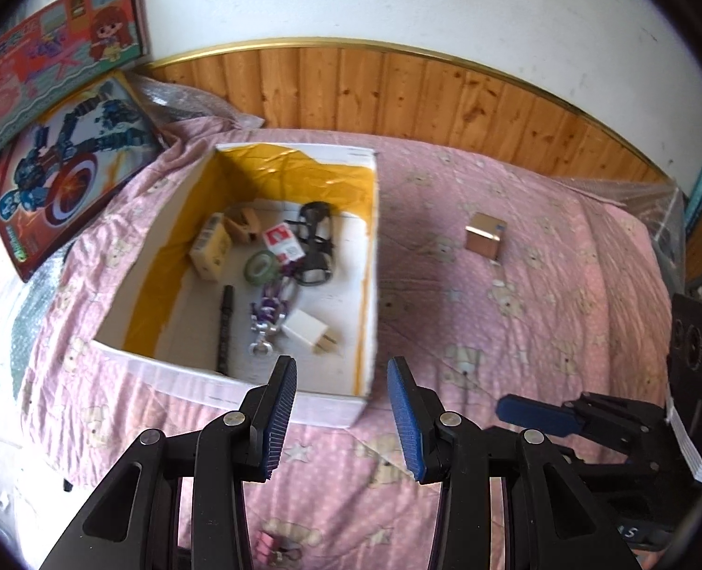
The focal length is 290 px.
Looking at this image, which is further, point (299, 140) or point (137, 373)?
point (299, 140)

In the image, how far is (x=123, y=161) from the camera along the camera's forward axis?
16.45 inches

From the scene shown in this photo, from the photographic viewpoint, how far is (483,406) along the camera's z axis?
0.28 metres

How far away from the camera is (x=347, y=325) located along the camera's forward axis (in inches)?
12.77

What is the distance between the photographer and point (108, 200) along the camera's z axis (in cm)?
40.8

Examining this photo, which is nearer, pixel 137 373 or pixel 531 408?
pixel 531 408

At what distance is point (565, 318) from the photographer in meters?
0.35

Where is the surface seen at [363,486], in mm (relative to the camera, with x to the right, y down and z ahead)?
(13, 187, 223)

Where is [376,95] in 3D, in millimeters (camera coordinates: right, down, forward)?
(61, -422, 543)

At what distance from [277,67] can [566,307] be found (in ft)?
2.41

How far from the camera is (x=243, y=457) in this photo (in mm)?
63

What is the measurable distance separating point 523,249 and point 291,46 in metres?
0.61

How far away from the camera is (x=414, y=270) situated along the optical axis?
381mm

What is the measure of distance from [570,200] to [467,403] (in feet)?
2.02

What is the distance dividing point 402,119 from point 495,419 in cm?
62.0

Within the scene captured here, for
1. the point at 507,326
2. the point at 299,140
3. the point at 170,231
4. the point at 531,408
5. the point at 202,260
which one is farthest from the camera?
the point at 299,140

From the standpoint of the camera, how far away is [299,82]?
525 millimetres

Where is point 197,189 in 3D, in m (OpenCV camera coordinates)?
(-0.193, -0.123, 0.315)

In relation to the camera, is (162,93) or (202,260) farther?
(162,93)

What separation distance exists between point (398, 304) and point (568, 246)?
411 millimetres

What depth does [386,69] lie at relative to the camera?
1.601ft

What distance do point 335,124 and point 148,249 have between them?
0.54 meters

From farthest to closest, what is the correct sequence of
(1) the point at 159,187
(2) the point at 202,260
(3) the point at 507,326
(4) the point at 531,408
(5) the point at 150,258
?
(1) the point at 159,187 → (3) the point at 507,326 → (2) the point at 202,260 → (5) the point at 150,258 → (4) the point at 531,408
